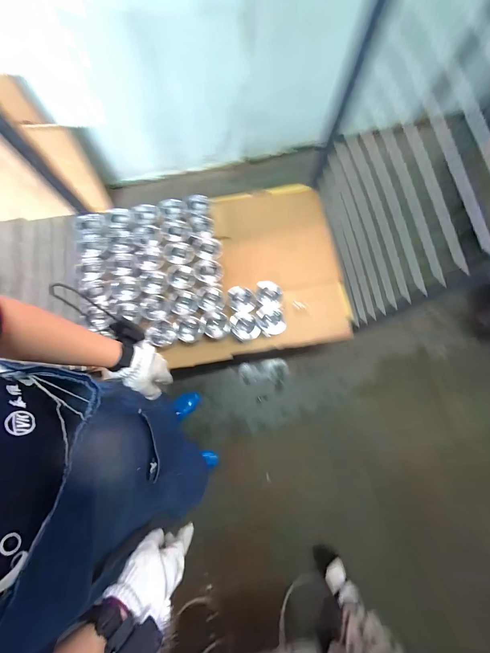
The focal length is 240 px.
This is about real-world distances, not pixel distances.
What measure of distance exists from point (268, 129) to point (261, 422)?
1.650m

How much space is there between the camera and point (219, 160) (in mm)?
1472

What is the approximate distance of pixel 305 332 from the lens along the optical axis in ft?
3.083

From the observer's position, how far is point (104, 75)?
964mm

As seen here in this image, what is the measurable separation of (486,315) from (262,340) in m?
1.161

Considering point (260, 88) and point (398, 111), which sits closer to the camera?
point (260, 88)

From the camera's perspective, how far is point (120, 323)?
0.443m

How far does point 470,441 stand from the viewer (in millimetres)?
1131

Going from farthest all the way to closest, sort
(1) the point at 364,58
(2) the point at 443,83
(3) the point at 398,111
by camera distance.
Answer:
(3) the point at 398,111
(2) the point at 443,83
(1) the point at 364,58

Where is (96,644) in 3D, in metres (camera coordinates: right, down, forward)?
(-0.178, 0.381, 0.286)

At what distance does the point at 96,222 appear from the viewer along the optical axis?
0.959 meters

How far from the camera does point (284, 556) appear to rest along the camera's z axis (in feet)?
3.536

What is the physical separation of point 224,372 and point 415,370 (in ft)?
3.517

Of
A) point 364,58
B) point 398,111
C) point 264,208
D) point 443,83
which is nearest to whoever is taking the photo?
point 264,208

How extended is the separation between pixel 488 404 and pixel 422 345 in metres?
0.374

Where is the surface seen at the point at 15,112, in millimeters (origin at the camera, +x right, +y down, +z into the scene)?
(-911, -850, 945)

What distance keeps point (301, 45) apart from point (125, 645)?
1782 mm

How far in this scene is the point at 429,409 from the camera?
1.266 metres

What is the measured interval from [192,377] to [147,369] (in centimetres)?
73.2

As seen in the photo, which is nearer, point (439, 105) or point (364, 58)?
point (364, 58)

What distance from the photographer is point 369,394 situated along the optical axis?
1.399 meters

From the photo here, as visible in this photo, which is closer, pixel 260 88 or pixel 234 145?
pixel 260 88

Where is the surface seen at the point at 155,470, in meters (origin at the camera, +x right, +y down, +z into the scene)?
(-0.164, 0.262, 0.435)
